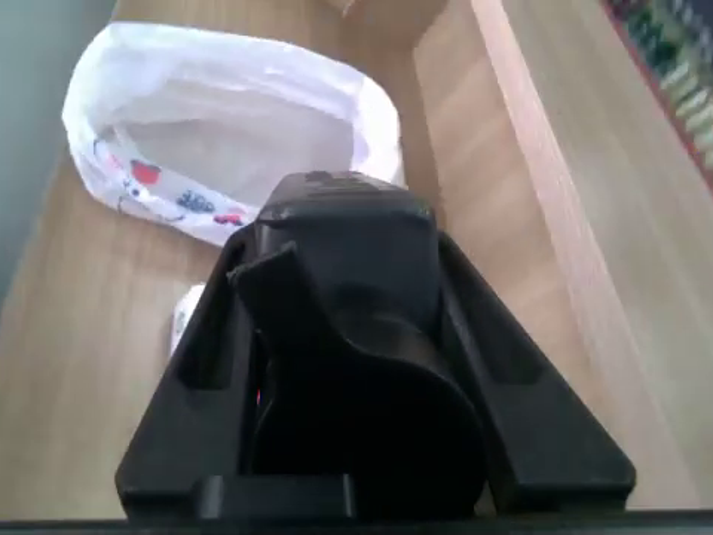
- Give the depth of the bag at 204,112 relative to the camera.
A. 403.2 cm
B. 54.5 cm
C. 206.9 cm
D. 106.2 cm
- B. 54.5 cm
